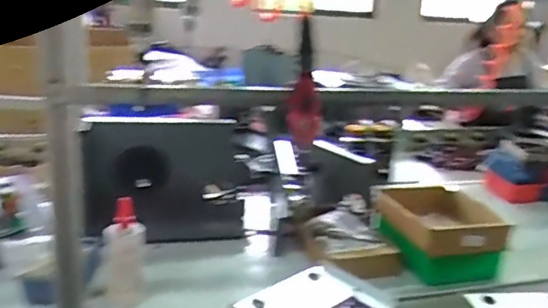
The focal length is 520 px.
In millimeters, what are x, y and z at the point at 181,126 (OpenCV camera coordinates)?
(-191, -57, 1079)

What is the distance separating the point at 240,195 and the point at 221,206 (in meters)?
0.048

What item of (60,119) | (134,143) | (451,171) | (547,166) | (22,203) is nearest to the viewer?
(60,119)

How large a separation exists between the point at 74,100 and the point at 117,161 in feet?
1.293

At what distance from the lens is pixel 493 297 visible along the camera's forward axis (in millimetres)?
808

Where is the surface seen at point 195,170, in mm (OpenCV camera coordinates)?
(-166, 36, 1110)

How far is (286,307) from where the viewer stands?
2.443ft

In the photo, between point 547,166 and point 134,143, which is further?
point 547,166

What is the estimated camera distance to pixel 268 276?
3.315ft

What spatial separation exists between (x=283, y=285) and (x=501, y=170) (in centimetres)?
77.6

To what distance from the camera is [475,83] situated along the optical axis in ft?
6.399

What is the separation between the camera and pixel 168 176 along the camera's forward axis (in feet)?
3.630

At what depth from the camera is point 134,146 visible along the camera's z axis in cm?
107.4

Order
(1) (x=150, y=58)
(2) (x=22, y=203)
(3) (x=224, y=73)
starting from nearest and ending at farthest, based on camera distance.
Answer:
1. (2) (x=22, y=203)
2. (3) (x=224, y=73)
3. (1) (x=150, y=58)

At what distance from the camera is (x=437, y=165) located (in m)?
1.814

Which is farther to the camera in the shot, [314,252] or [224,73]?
[224,73]

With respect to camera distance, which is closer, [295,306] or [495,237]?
[295,306]

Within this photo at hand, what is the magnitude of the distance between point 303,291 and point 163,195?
1.476 ft

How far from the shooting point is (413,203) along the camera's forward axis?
1110mm

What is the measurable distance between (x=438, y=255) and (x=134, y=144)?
0.632 metres

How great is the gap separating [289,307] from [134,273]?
0.839 ft

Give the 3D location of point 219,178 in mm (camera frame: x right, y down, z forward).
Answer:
(-116, 52, 1116)

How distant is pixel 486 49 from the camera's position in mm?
1911
